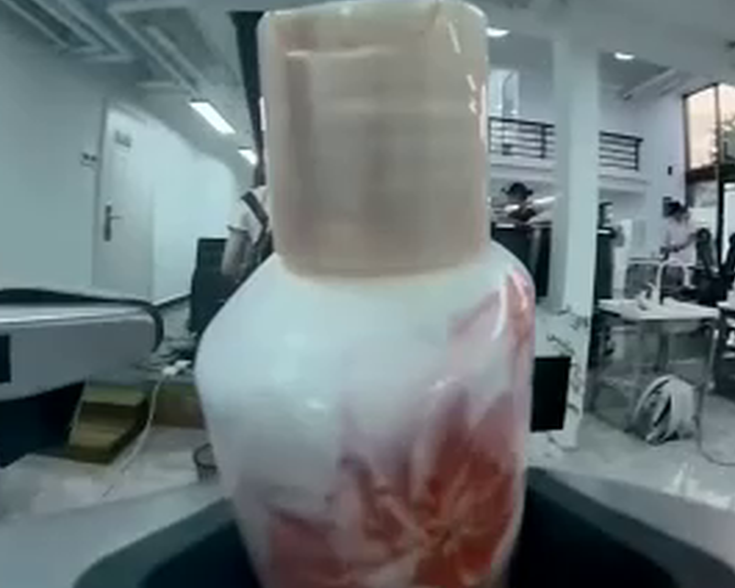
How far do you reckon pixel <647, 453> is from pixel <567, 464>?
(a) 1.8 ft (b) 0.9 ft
a

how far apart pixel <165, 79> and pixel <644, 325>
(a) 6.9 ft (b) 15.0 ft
b

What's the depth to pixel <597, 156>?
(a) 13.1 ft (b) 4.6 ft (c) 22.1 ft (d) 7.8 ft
d

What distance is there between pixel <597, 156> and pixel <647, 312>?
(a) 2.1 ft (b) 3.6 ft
b

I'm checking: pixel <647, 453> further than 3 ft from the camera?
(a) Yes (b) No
a

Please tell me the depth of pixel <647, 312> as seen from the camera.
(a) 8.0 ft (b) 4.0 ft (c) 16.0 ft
a

